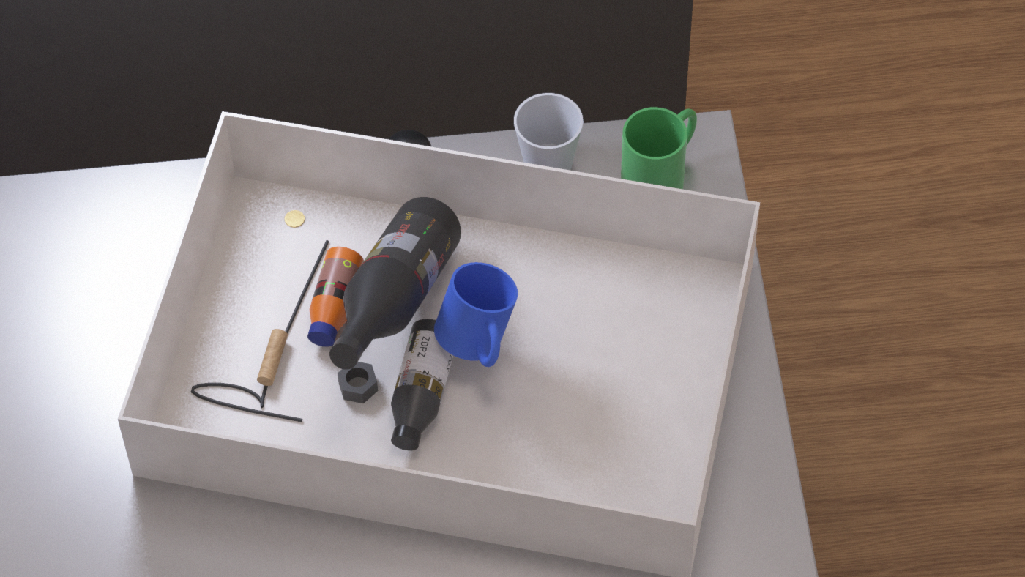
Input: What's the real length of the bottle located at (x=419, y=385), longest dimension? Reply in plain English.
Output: I make the bottle located at (x=419, y=385) about 0.4 feet.
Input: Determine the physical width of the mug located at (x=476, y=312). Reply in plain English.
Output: It's about 0.2 feet across.
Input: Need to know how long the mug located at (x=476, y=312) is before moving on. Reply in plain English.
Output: around 0.3 feet
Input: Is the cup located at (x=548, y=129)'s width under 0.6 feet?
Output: yes
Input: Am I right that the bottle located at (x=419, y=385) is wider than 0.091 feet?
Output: yes
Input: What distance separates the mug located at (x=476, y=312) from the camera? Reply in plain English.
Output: 9.1 feet, roughly.
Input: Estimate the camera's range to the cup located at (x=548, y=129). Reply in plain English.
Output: It's 9.9 feet away.
